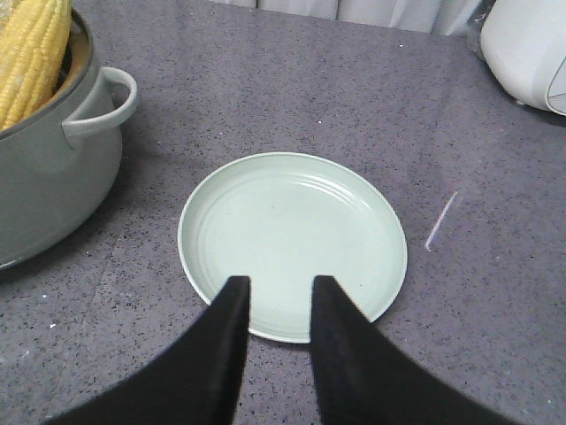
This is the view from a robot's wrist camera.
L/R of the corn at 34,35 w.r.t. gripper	left
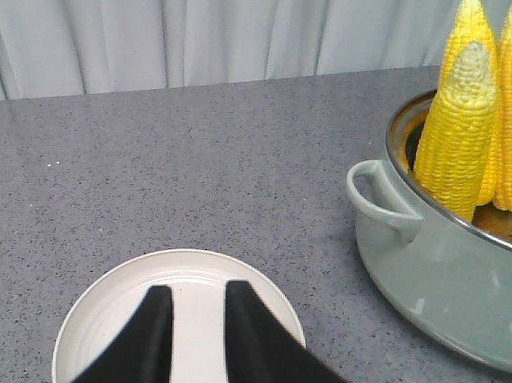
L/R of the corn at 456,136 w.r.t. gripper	right
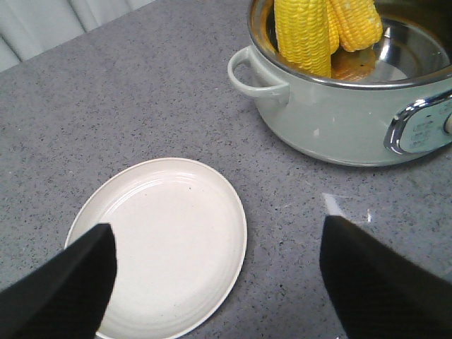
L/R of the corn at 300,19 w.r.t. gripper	right
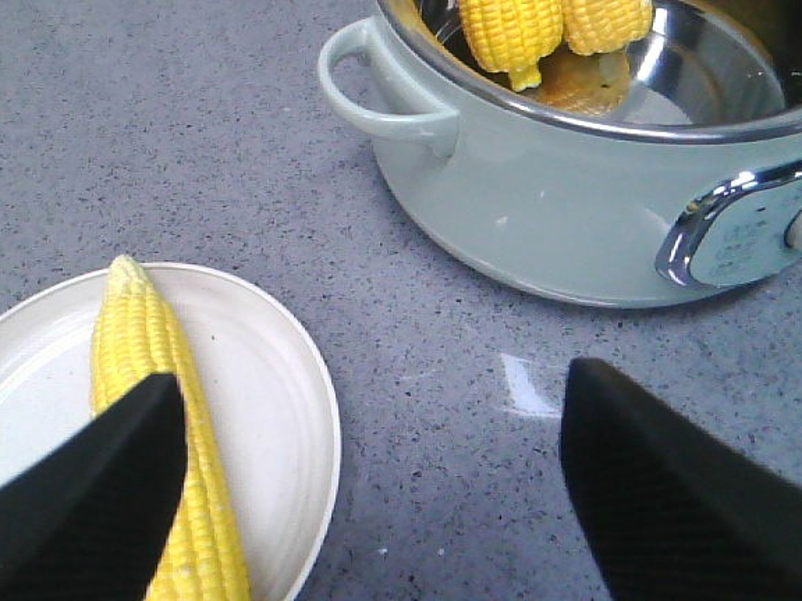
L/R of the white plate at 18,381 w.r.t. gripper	left
